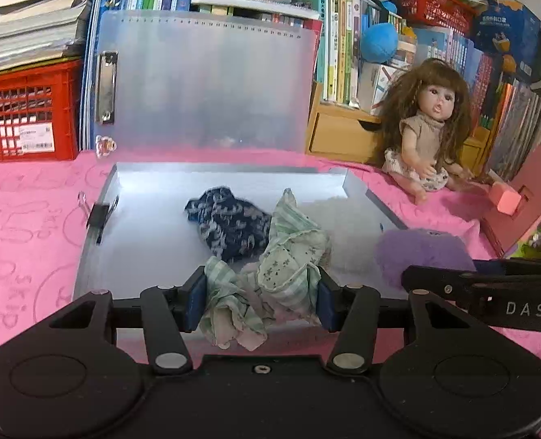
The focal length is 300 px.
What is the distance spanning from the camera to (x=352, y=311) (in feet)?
0.279

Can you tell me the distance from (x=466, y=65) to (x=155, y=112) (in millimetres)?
665

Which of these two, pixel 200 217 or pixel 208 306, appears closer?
pixel 208 306

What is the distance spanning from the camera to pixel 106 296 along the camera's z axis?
0.281 ft

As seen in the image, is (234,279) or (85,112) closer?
(234,279)

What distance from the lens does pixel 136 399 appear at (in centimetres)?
4.7

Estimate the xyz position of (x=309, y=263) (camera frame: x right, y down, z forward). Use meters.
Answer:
(0.017, 0.019, 0.129)

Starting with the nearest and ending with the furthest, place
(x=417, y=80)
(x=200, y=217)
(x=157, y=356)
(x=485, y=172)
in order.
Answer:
(x=157, y=356) → (x=200, y=217) → (x=417, y=80) → (x=485, y=172)

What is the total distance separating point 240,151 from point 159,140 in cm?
12.1

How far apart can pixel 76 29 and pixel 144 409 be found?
417 mm

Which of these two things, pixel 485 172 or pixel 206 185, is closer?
pixel 206 185

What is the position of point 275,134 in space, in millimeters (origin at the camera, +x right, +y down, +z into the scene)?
(8, -131, 453)

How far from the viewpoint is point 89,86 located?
0.332 meters

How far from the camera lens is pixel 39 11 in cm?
22.9

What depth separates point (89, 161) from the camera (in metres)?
0.361

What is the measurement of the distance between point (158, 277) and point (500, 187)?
435 mm

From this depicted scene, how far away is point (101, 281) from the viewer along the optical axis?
202mm

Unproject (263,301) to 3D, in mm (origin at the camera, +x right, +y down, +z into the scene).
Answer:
(-3, 37, 132)

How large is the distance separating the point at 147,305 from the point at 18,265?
0.207 m

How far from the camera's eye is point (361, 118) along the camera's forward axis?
1.633 ft

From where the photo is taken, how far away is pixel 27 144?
32.6 centimetres

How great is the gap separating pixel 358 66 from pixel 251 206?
40.4 cm

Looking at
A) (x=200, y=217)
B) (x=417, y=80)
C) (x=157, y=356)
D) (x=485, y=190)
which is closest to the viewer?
(x=157, y=356)
